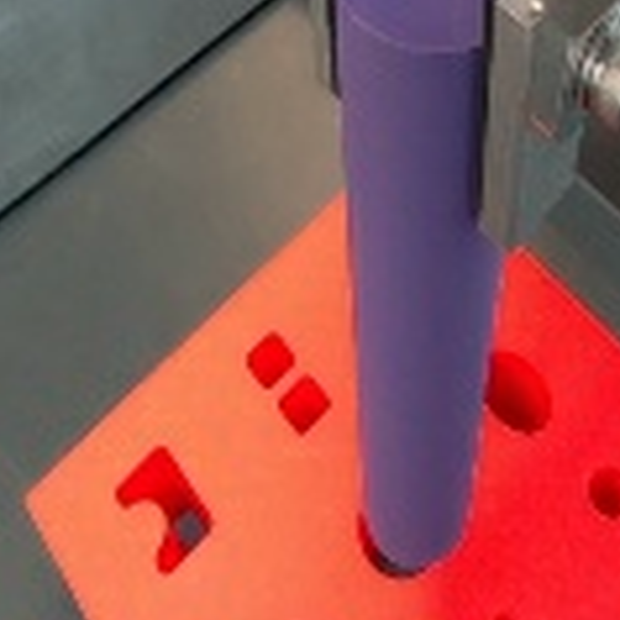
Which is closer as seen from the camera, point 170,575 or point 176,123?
point 170,575

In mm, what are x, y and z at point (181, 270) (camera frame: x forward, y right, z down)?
(467, -71, -17)

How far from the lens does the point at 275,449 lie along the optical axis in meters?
0.358

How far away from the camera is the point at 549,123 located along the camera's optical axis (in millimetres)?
109

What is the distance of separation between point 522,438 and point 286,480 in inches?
3.99

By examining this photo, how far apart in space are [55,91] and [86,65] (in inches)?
0.89

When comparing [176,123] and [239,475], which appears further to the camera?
[176,123]

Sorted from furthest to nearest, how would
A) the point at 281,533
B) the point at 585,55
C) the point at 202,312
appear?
1. the point at 202,312
2. the point at 281,533
3. the point at 585,55

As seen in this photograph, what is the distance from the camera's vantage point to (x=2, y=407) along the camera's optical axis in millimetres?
444

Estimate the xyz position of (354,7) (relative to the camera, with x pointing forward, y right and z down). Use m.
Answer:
(0.120, 0.007, -0.033)

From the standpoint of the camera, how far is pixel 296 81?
1.706ft

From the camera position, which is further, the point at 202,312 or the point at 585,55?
the point at 202,312

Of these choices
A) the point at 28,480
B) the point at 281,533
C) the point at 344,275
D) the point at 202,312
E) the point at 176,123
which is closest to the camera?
the point at 281,533

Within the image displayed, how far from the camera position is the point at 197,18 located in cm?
54.0

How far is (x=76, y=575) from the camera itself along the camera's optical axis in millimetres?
345

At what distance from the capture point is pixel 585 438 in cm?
33.9

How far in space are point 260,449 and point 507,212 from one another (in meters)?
0.247

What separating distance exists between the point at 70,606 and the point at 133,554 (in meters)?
0.066

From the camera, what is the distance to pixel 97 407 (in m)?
0.436

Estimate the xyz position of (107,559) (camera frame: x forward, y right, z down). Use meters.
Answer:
(0.346, -0.082, 0.076)

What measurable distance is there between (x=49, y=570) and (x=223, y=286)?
13.9cm

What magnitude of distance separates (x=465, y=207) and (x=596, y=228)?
1.101 ft

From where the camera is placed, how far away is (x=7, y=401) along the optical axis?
446 millimetres
